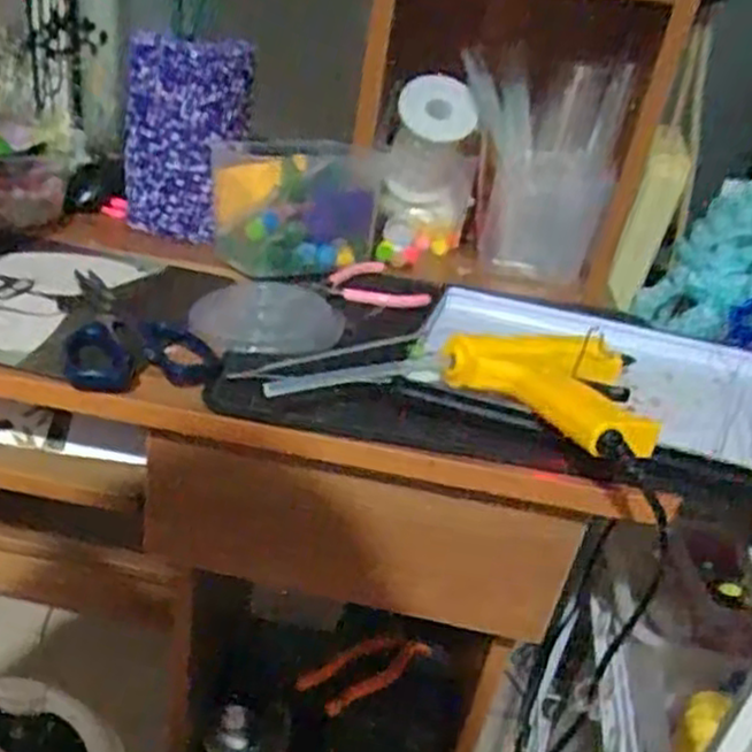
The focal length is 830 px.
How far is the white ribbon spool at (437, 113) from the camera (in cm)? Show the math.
Edges: (396, 109), (477, 109)
Physical size ≈ 6.7 cm
Apparent size = 477 - 396 = 81 px
Depth = focal length * physical size / apparent size = 830 * 6.7 / 81 = 68.7 cm
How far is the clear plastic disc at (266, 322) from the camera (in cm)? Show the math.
Edges: (187, 318), (344, 318)
Physical size ≈ 10.9 cm
Apparent size = 344 - 187 = 157 px
Depth = focal length * physical size / apparent size = 830 * 10.9 / 157 = 57.6 cm
